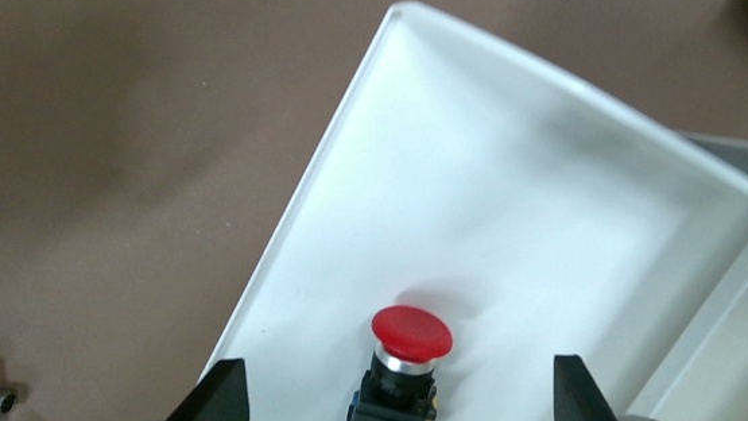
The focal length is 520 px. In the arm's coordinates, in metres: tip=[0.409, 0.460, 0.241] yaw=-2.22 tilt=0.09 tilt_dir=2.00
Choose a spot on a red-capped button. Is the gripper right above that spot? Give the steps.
Red-capped button: pixel (411, 332)
Spot straight below the gripper: (418, 261)
Gap right in the picture ≈ -0.003 m
Gap up in the picture ≈ -0.031 m
Picture right, in the arm's axes = (cos(yaw), sin(yaw)) = (cos(-2.22), sin(-2.22)) = (-0.605, -0.797)
Picture up, in the arm's axes = (-sin(yaw), cos(yaw)) = (0.797, -0.605)
Move = gap right * picture right + gap up * picture up = -0.003 * (-0.605, -0.797) + (-0.031) * (0.797, -0.605) = (-0.023, 0.021) m
New position = tip + move = (0.409, 0.460) + (-0.023, 0.021) = (0.386, 0.481) m
Distance to move = sqrt((-0.023)^2 + 0.021^2) = 0.031 m
Lined up (within 0.02 m)? 0.031 >= 0.02, so no
